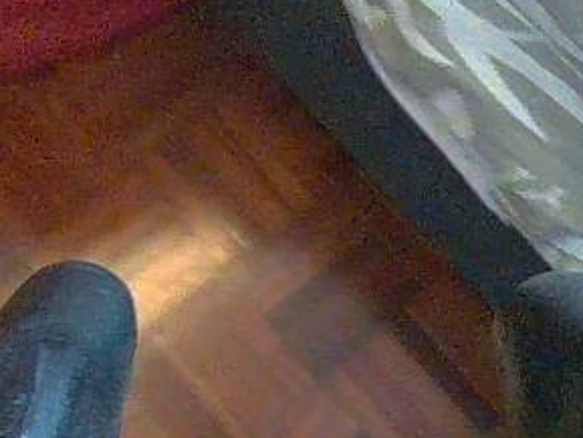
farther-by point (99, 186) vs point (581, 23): 33.5 centimetres
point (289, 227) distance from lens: 71.6 centimetres
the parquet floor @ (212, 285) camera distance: 70.3 centimetres
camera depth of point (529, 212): 51.0 centimetres
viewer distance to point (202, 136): 73.0 centimetres
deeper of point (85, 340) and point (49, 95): Point (49, 95)
